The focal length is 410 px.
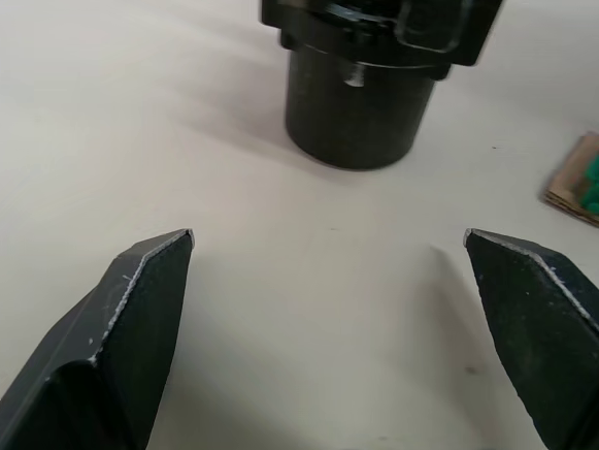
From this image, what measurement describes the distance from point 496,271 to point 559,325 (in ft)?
0.07

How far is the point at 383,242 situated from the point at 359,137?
32mm

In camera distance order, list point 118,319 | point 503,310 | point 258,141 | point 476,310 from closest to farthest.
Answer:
point 118,319 → point 503,310 → point 476,310 → point 258,141

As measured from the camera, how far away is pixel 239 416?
84 millimetres

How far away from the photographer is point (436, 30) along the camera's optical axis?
8.0 centimetres

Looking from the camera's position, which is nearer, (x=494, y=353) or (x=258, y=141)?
(x=494, y=353)

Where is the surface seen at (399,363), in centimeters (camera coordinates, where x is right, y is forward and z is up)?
(2.3, 9.4, -3.2)

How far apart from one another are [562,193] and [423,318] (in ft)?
0.23

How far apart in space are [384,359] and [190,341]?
4.5 centimetres

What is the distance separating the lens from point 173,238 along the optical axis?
0.297 feet

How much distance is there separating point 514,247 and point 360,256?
0.137 ft

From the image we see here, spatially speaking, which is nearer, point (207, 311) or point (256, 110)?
point (207, 311)

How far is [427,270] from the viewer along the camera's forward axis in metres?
0.11

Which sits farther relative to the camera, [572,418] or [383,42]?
[383,42]

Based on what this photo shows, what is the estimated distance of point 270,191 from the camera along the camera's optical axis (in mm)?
127

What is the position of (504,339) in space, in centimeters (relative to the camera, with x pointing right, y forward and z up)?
(4.1, 8.2, -2.3)

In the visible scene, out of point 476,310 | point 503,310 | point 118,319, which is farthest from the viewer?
point 476,310

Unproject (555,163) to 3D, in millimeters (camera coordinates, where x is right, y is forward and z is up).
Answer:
(93, 148, 22)

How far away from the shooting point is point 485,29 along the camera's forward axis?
85 millimetres

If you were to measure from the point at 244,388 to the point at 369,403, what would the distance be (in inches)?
1.06

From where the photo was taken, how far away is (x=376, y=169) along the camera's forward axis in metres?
0.14

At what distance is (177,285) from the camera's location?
0.299 ft

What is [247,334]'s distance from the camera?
3.77 inches
